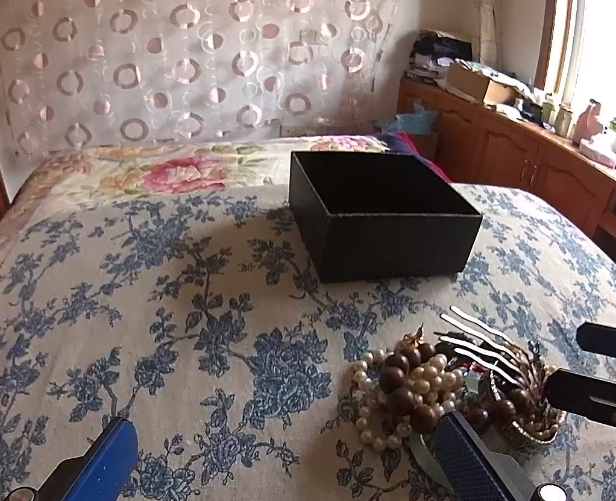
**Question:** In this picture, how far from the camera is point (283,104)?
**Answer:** Depth: 205.7 cm.

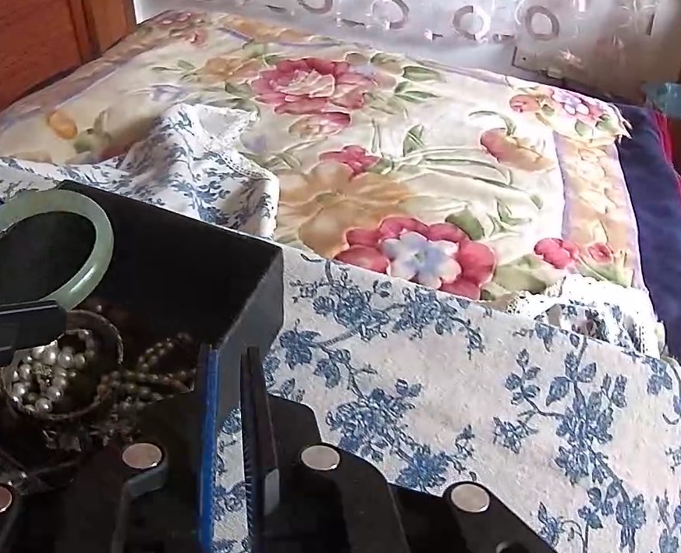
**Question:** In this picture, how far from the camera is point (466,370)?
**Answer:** Depth: 22.8 cm.

